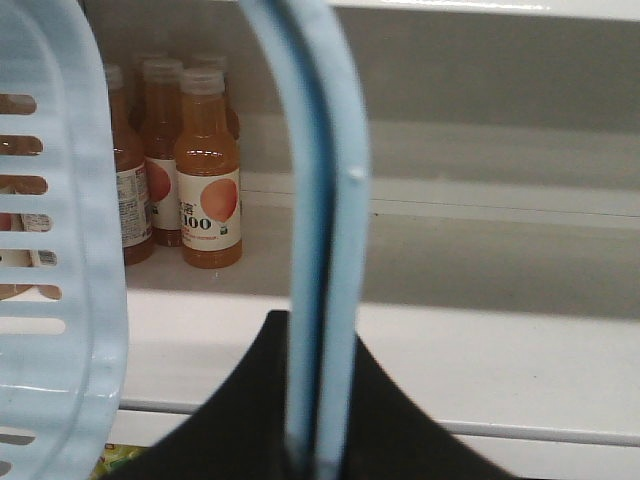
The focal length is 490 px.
Estimate depth: point (201, 226). Answer in a sentence. -> In this image, the depth of point (201, 226) is roughly 19 inches.
Estimate depth: point (513, 231). Answer in a sentence. -> In this image, the depth of point (513, 231) is roughly 25 inches.
Estimate depth: point (214, 427). Answer in a sentence. -> In this image, the depth of point (214, 427) is roughly 3 inches.
Estimate depth: point (358, 355). Answer in a sentence. -> In this image, the depth of point (358, 355) is roughly 4 inches.
